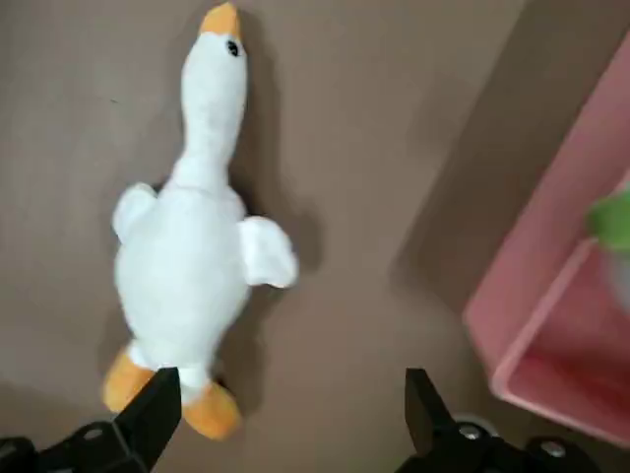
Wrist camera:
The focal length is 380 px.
Q1. What depth would a depth sensor at the camera report for point (380, 458)?
a: 406 mm
b: 267 mm
A1. a: 406 mm

Q2. Is the white plush goose near (186, 265) nearer than 200 mm to the camera or not?
a: Yes
b: No
A2. b: No

Q3. How far is the white plush goose near (186, 265) away from point (464, 55)?
a: 60 mm
b: 128 mm
c: 28 mm
d: 274 mm
A3. d: 274 mm

Q4. Estimate the distance between the camera and point (43, 123).
a: 696 mm
b: 326 mm
A4. b: 326 mm

Q5. Is point (464, 55) nearer than 650 mm to the camera or not?
a: Yes
b: No
A5. a: Yes

Q6. Need depth of point (437, 152) from the camera.
a: 327 mm
b: 72 mm
c: 197 mm
d: 119 mm
A6. a: 327 mm

Q7. Tell me how far into the scene point (94, 98) sits, measured from the camera.
a: 498 mm
b: 1202 mm
c: 774 mm
d: 321 mm
A7. d: 321 mm

Q8. Distance of point (225, 263) relative to point (94, 98)?
a: 44 mm
b: 186 mm
c: 116 mm
d: 72 mm
A8. b: 186 mm

